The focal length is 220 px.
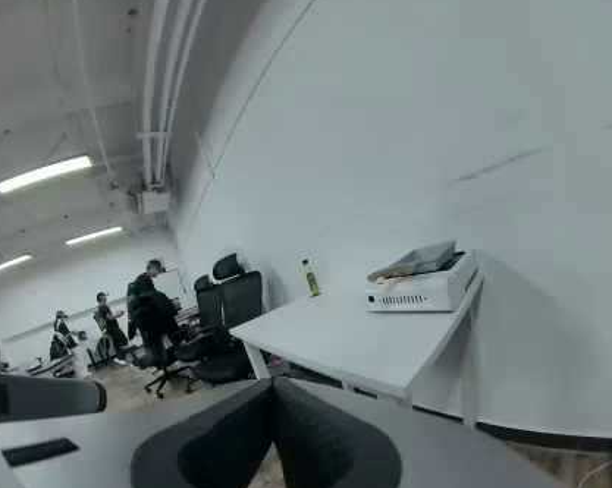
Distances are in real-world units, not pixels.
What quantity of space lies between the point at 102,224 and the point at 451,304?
5.887m

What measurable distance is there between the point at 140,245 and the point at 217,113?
4292 mm

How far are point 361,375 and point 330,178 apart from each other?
915 millimetres

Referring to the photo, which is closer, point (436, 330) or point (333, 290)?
point (436, 330)

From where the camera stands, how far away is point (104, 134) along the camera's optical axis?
231.8cm

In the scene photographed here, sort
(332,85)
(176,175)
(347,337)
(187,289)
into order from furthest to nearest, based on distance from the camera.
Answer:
(187,289)
(176,175)
(332,85)
(347,337)

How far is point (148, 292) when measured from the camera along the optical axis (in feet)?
6.735

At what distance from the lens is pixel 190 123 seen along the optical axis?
7.478 ft

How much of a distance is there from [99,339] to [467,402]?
6226 millimetres

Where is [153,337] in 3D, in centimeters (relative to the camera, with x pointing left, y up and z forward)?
(166.8, -101.1, 194.8)

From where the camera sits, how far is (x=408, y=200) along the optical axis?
82.1 centimetres

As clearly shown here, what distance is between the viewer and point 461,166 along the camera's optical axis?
0.648 meters

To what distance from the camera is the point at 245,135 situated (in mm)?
1538

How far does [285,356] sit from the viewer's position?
0.586 m

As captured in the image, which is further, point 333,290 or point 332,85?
point 333,290

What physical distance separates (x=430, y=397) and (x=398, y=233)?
2.665 ft

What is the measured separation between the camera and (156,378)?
2215 millimetres

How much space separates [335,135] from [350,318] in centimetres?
80.0

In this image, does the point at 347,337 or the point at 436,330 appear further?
the point at 347,337

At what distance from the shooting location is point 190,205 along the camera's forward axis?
9.929 ft

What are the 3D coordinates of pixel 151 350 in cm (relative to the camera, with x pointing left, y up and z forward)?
(168.1, -115.7, 190.2)

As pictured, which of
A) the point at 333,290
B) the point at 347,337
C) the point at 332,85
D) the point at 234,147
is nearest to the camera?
the point at 347,337

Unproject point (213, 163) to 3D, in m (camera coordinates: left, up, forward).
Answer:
(0.905, 0.831, 2.068)
